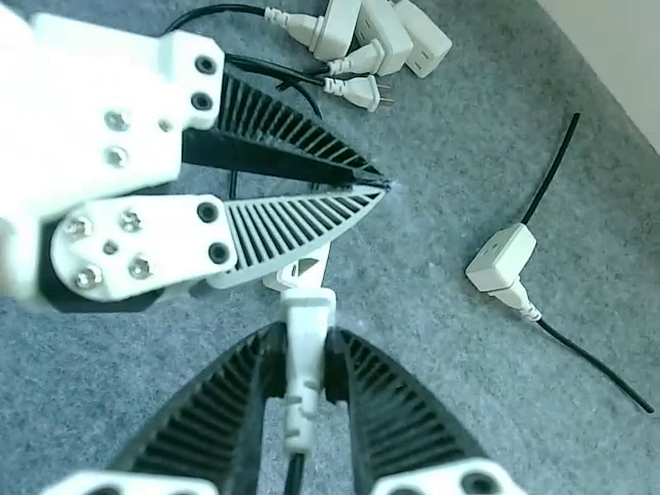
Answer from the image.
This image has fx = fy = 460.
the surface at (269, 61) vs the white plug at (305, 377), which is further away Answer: The surface at (269, 61), it's more distant.
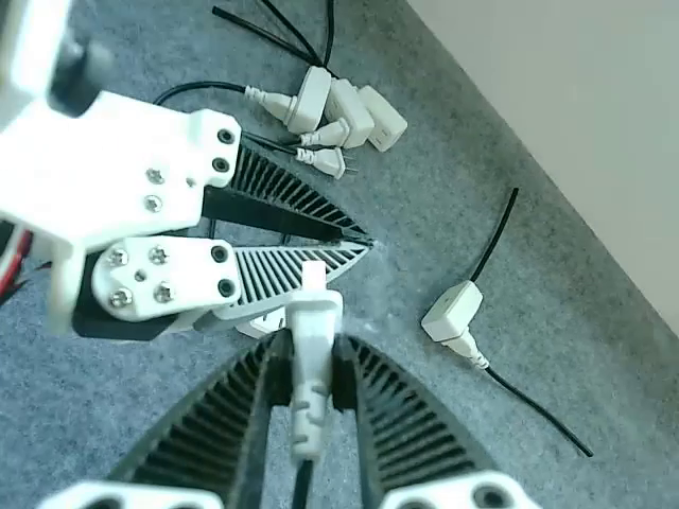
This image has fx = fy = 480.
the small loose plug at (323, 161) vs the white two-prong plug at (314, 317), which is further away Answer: The small loose plug, it's more distant.
